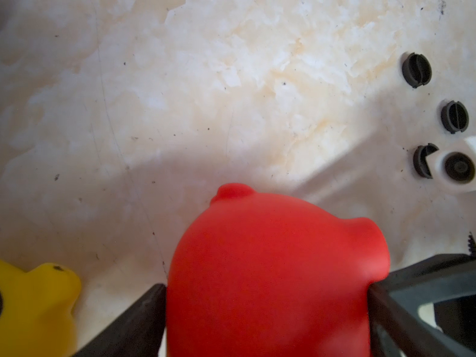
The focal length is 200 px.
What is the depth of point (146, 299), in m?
0.082
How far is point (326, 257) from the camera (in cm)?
7.9
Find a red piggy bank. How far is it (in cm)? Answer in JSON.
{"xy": [275, 267], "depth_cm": 7.5}
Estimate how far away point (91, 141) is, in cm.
14.3
